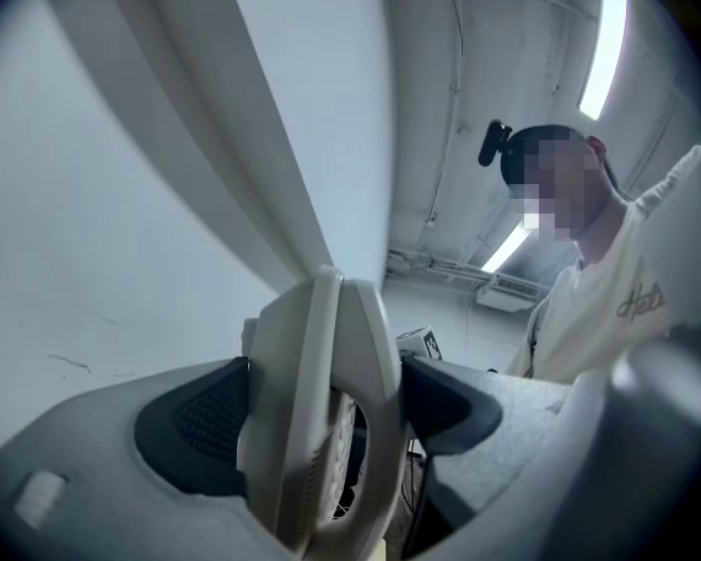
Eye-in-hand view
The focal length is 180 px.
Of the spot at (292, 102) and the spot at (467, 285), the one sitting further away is the spot at (467, 285).
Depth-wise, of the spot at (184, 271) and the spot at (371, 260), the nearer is the spot at (184, 271).
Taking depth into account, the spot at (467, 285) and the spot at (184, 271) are 432 cm apart.
